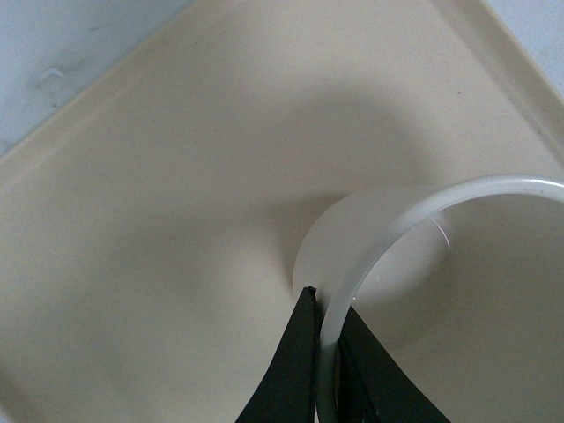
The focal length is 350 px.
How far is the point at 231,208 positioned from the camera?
166 mm

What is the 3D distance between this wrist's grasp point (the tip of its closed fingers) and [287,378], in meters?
0.038

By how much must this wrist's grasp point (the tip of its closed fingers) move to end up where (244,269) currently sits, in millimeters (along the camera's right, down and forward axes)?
(-26, 3, 64)

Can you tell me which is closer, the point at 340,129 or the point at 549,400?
the point at 549,400

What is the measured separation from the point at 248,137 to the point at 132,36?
2.80 inches

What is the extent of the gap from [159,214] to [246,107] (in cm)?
6.5

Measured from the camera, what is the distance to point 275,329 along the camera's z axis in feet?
0.543

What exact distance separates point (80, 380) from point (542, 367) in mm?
185

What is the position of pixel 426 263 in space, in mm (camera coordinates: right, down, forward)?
(69, 22, 166)

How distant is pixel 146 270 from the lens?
16.3 centimetres

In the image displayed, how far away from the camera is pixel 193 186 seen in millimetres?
165

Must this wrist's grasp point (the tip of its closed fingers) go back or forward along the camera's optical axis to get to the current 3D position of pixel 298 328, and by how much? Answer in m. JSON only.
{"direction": "back", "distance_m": 0.022}

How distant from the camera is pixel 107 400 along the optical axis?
0.161 meters

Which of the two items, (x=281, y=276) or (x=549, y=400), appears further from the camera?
(x=281, y=276)

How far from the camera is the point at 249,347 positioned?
165 millimetres

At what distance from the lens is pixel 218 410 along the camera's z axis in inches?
6.45

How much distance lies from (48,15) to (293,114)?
4.77 inches

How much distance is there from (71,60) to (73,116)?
2.7 cm

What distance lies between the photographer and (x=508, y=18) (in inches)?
6.79

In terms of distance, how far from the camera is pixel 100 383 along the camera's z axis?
0.527 ft

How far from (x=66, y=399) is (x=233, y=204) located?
11.7 centimetres

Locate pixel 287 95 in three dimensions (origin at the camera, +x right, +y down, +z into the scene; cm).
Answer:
(0.3, -5.8, 16.9)

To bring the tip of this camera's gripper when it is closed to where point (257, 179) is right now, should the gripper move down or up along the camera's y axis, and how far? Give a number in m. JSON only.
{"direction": "up", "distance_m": 0.039}

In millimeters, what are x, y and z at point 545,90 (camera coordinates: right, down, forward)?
(125, -60, 165)
